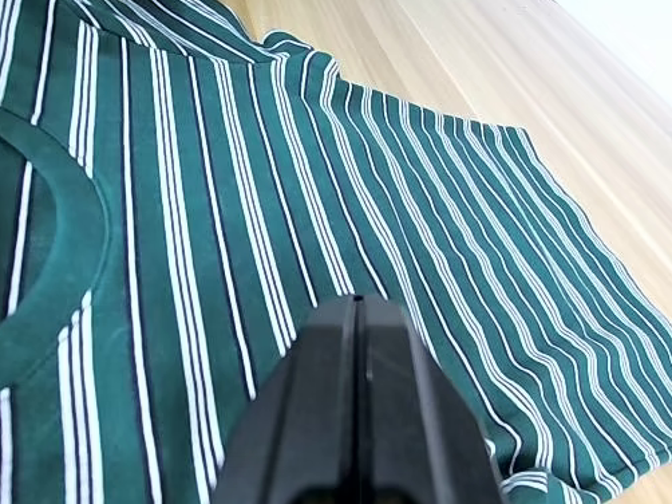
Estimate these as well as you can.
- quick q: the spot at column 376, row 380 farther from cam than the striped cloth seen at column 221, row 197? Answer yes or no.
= no
